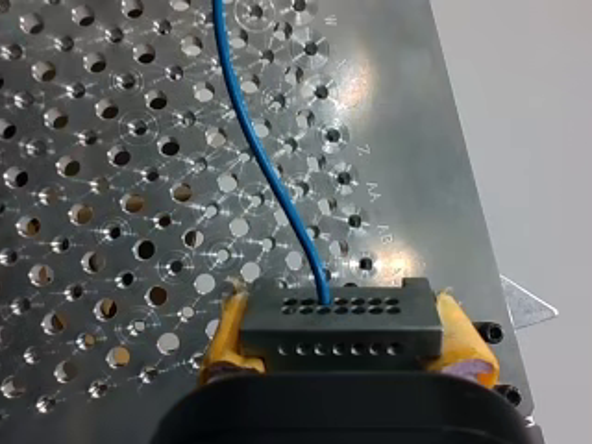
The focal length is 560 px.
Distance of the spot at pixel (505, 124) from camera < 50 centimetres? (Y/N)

Y

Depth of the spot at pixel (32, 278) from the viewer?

Approximately 22.9 centimetres

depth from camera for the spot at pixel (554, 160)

Approximately 27.9 centimetres

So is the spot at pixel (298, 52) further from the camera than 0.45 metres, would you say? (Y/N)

N

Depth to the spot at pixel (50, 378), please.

Approximately 22.7 centimetres

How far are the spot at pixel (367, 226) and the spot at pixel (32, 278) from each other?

Approximately 14.0 centimetres

